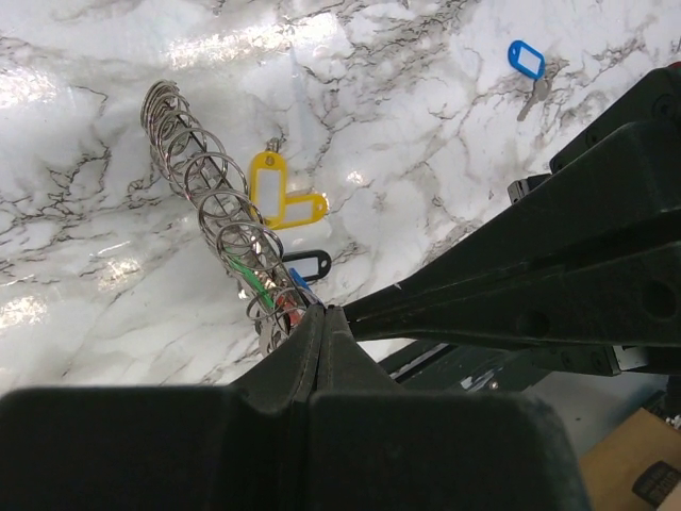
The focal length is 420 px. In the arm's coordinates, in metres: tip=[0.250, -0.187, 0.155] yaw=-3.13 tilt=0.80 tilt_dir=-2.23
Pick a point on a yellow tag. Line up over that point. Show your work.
Yellow tag: pixel (268, 165)
Where the gripper would land: (213, 239)
Gap right in the picture ~ 0.038 m
Gap up in the picture ~ 0.045 m
Picture right, in the arm's axes = (cos(yaw), sin(yaw)) = (cos(-3.13), sin(-3.13)) = (-1.000, -0.012)
Picture up, in the arm's axes = (-sin(yaw), cos(yaw)) = (0.012, -1.000)
Move = gap right * picture right + gap up * picture up = 0.038 * (-1.000, -0.012) + 0.045 * (0.012, -1.000) = (-0.037, -0.045) m
New position = tip + move = (0.250, -0.187) + (-0.037, -0.045) = (0.213, -0.232) m
Length of the move = sqrt((-0.037)**2 + (-0.045)**2) = 0.058 m
Lined up to begin with (within 0.02 m)? 0.058 >= 0.02, so no
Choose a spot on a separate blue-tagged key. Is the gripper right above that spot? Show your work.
Separate blue-tagged key: pixel (526, 59)
Where the gripper would land: (213, 239)
Gap right in the picture ~ 0.285 m
Gap up in the picture ~ 0.130 m
Picture right, in the arm's axes = (cos(yaw), sin(yaw)) = (cos(-3.13), sin(-3.13)) = (-1.000, -0.012)
Picture up, in the arm's axes = (-sin(yaw), cos(yaw)) = (0.012, -1.000)
Move = gap right * picture right + gap up * picture up = 0.285 * (-1.000, -0.012) + 0.130 * (0.012, -1.000) = (-0.283, -0.133) m
New position = tip + move = (0.250, -0.187) + (-0.283, -0.133) = (-0.033, -0.320) m
Length of the move = sqrt((-0.283)**2 + (-0.133)**2) = 0.313 m
Lined up (within 0.02 m)? 0.313 >= 0.02, so no
